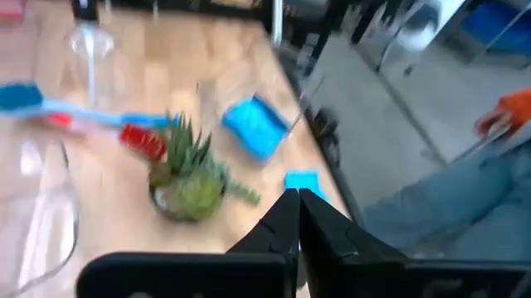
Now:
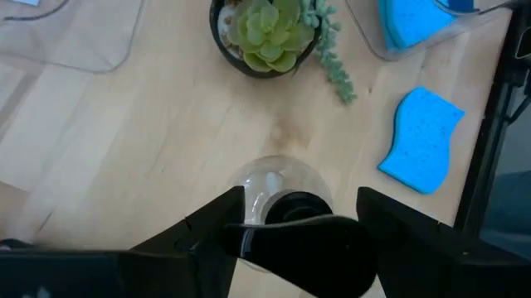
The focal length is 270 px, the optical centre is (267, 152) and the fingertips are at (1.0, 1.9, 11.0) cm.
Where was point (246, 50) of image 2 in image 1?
[189, 209]
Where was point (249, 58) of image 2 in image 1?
[193, 212]
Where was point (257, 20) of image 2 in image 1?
[188, 189]
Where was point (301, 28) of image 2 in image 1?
[214, 180]
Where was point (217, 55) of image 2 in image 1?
[160, 224]
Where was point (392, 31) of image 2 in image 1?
[255, 152]
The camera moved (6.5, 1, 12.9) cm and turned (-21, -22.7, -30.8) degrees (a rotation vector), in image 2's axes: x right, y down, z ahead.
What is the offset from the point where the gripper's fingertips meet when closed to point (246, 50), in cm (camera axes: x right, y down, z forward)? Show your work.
In image 1: (189, 209)
Lens distortion: small
Without the rotation = (189, 209) rotated by (21, 22.7, 30.8) degrees = (303, 94)
Shift in x = 303 − 246 = 57 px
Pixels from centre = 303 − 267 = 36 px
Depth = (focal length × move right − pixels from centre × move ahead) ÷ shift = (270 × 6.5 − 36 × 12.9) ÷ 57 = (1755 − 464.4) ÷ 57 = 1290.6 ÷ 57 = 22.6 cm
Right of the camera ≈ -1.9 cm
Down from the camera ≈ -8.6 cm
Offset = (right, down, depth) − fingertips = (-1.9, -8.6, 22.6) − (1.0, 1.9, 11.0) = (-2.9, -10.5, 11.6) cm
Would the fingertips close on that exact spot? no
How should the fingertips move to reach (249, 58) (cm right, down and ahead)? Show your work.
In image 1: (193, 212)
Lens distortion: small
Without the rotation = (193, 212) rotated by (21, 22.7, 30.8) degrees = (305, 98)
Shift in x = 305 − 249 = 56 px
Pixels from centre = 305 − 267 = 38 px
Depth = (focal length × move right − pixels from centre × move ahead) ÷ shift = (270 × 6.5 − 38 × 12.9) ÷ 56 = (1755 − 490.2) ÷ 56 = 1264.8 ÷ 56 = 22.6 cm
Right of the camera = (x − centre x) × depth ÷ focal length = (249 − 267) × 22.6 ÷ 270 = -1.5 cm
Down from the camera = (y − centre y) × depth ÷ focal length = (58 − 152) × 22.6 ÷ 270 = -7.9 cm
Offset = (right, down, depth) − fingertips = (-1.5, -7.9, 22.6) − (1.0, 1.9, 11.0) = (-2.5, -9.8, 11.6) cm
Would the fingertips close on that exact spot? no
